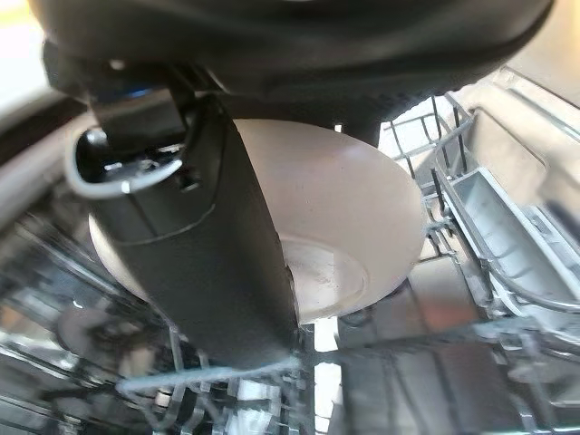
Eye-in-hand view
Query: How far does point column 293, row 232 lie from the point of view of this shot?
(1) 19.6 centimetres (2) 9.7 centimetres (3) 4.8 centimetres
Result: 2
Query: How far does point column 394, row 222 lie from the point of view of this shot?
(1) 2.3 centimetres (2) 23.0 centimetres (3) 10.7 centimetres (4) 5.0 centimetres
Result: 3
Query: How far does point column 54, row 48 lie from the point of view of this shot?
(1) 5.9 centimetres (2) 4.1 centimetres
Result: 2
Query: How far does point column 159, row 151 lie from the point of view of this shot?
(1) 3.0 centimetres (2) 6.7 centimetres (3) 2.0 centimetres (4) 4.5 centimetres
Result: 4
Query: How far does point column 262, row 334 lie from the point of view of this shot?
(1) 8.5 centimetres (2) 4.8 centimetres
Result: 1
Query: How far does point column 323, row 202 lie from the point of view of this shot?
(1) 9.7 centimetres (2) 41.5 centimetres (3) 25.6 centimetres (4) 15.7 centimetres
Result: 1
